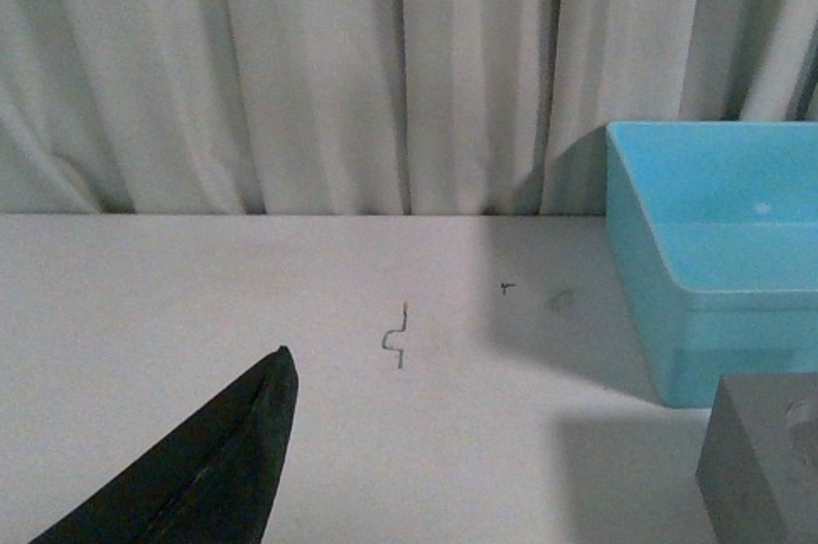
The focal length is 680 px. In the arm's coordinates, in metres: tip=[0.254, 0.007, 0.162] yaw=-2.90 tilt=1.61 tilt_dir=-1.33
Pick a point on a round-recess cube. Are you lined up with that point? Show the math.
Round-recess cube: at (785, 502)
Going straight down, the gripper lands: below the picture
Error right in the picture ≈ 0.121 m
Error up in the picture ≈ 0.113 m
Picture right, in the arm's axes = (cos(yaw), sin(yaw)) = (cos(-2.90), sin(-2.90)) = (-0.971, -0.239)
Picture up, in the arm's axes = (-sin(yaw), cos(yaw)) = (0.239, -0.971)
Move = error right · picture right + error up · picture up = 0.121 · (-0.971, -0.239) + 0.113 · (0.239, -0.971) = (-0.090, -0.139) m
New position = tip + move = (0.254, 0.007) + (-0.090, -0.139) = (0.164, -0.132) m
Distance to move = √((-0.090)² + (-0.139)²) = 0.166 m
Lined up (within 0.02 m)? 0.166 ≥ 0.02, so no
